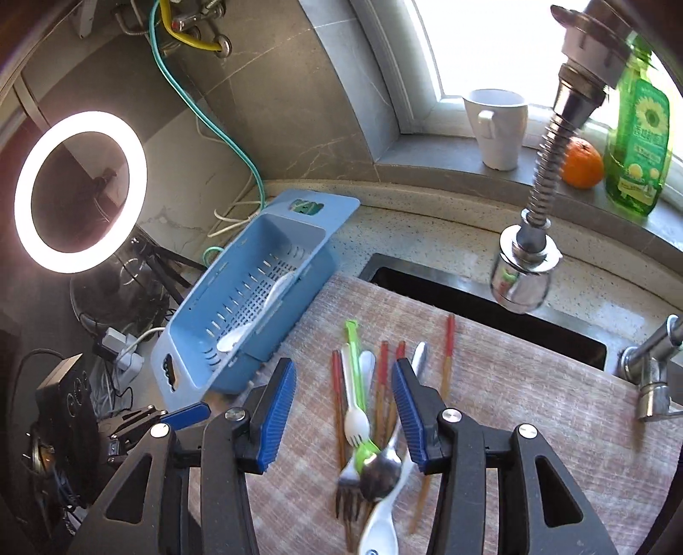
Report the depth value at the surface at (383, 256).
The z-distance from the camera to the surface at (383, 256) is 37.9 centimeters.
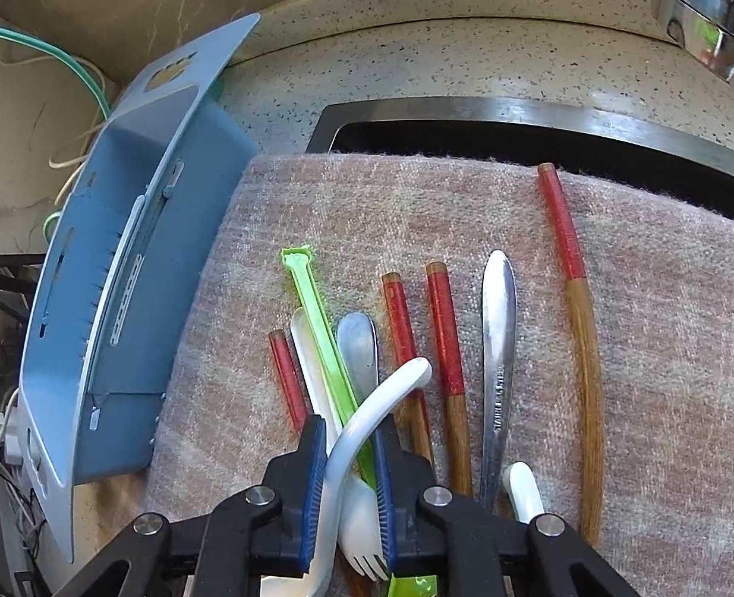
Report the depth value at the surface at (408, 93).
The z-distance from the camera to the surface at (408, 93) is 21.0 centimeters.
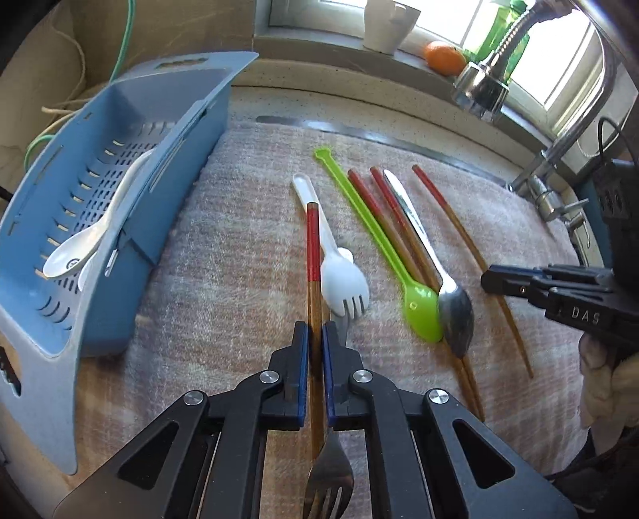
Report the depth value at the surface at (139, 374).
The z-distance from the camera to the surface at (139, 374) is 12.2 centimeters.
